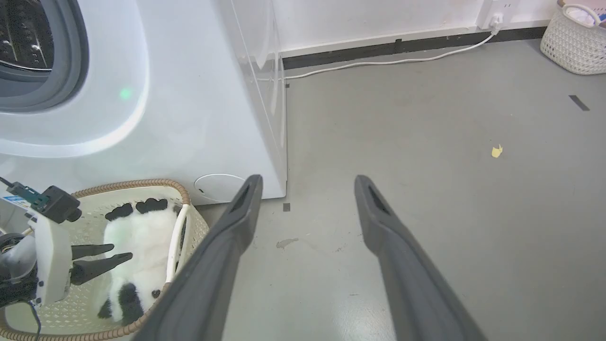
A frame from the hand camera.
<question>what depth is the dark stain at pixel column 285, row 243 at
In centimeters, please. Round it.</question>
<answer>48 cm</answer>
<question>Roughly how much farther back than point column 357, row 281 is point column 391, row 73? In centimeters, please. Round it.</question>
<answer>33 cm</answer>
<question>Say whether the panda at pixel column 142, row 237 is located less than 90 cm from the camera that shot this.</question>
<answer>yep</answer>
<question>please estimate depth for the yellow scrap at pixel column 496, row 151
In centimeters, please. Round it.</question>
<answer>54 cm</answer>
